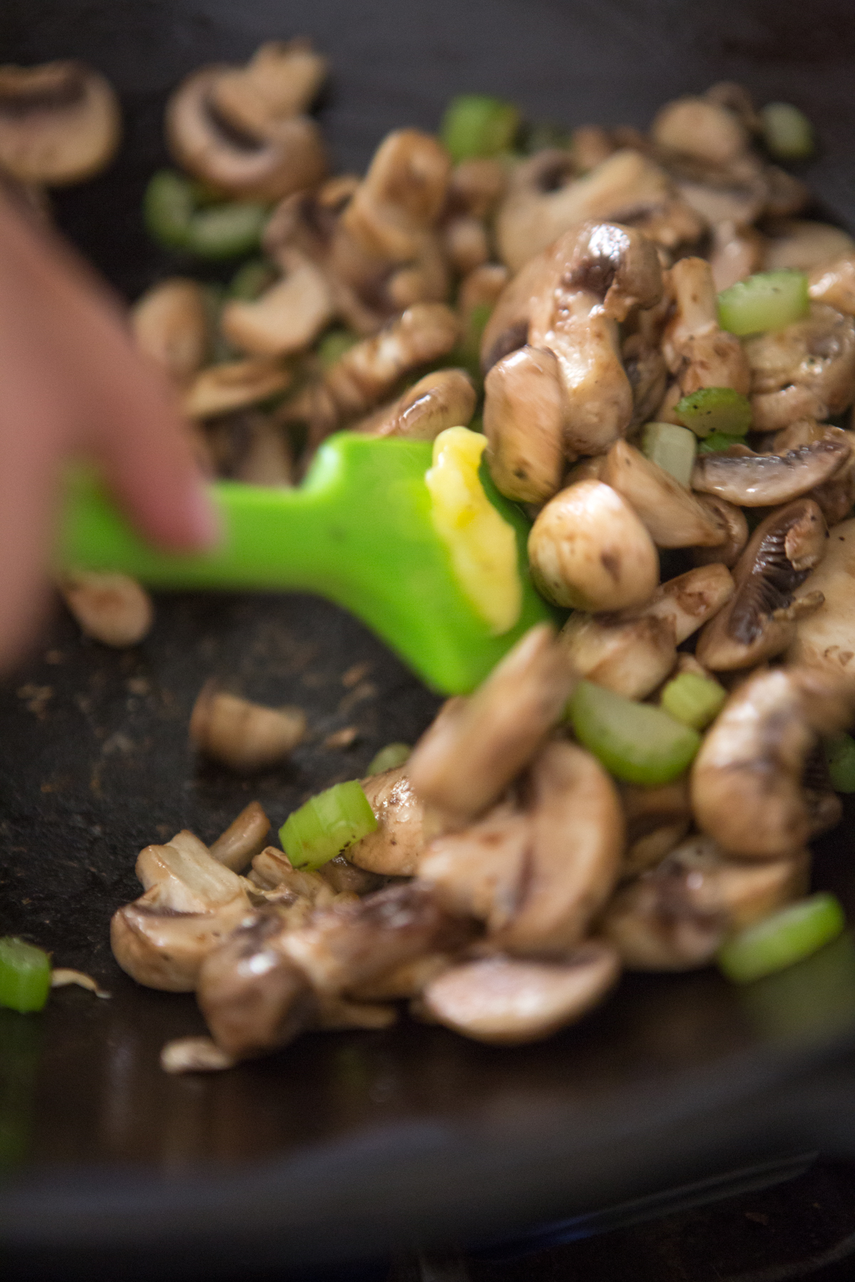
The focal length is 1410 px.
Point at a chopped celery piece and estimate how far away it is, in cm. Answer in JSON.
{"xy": [631, 736], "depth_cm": 28.4}
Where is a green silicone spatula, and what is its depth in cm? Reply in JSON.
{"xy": [331, 551], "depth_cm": 30.1}
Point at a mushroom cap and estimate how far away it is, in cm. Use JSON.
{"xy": [241, 145], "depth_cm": 45.0}
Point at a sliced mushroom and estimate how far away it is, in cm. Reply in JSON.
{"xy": [536, 857], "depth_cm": 26.8}
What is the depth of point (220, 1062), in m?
0.278
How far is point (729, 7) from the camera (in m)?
0.407
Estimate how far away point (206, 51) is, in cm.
45.6
